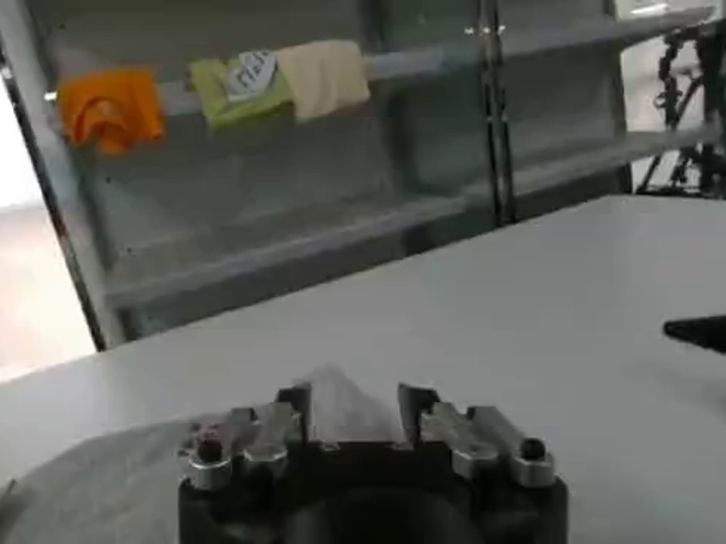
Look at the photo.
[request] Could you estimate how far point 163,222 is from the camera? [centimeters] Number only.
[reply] 135.0
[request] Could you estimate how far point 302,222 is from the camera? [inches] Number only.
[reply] 51.7
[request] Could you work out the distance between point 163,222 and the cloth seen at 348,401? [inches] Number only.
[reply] 46.8
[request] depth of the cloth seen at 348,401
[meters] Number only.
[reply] 0.327
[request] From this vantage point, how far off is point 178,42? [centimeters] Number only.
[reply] 131.1
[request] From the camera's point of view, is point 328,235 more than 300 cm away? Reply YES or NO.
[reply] NO
